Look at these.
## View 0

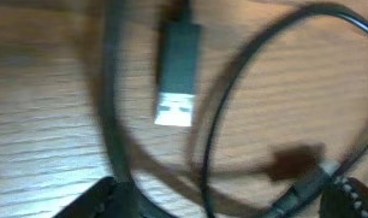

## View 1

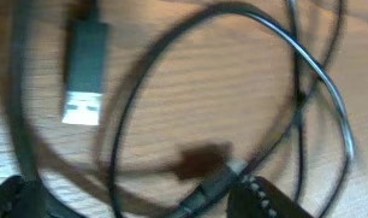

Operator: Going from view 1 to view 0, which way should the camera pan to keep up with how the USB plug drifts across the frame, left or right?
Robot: right
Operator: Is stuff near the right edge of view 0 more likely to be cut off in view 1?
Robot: no
